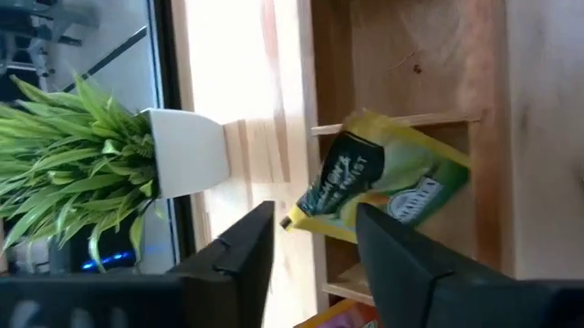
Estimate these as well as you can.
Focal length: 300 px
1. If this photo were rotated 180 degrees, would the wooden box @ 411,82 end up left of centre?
Yes
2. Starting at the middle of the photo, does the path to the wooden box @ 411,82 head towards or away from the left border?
Away from
